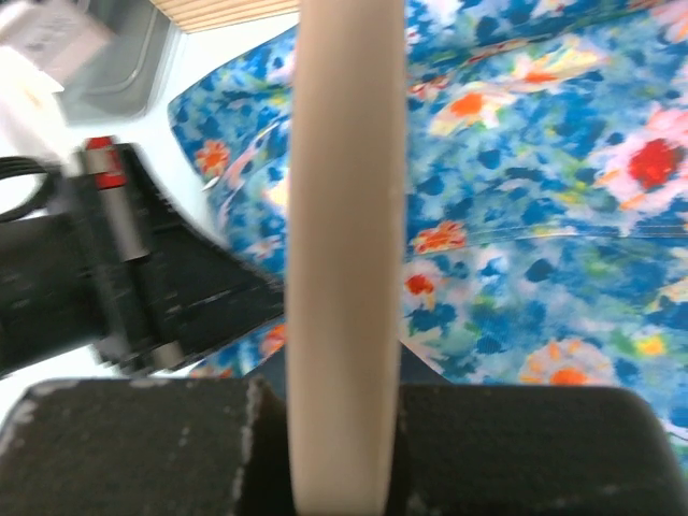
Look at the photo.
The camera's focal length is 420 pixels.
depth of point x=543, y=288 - 20.2 cm
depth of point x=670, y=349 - 17.6 cm
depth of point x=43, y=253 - 15.1 cm
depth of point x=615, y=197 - 19.6 cm
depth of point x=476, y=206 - 22.0 cm
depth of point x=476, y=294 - 21.3 cm
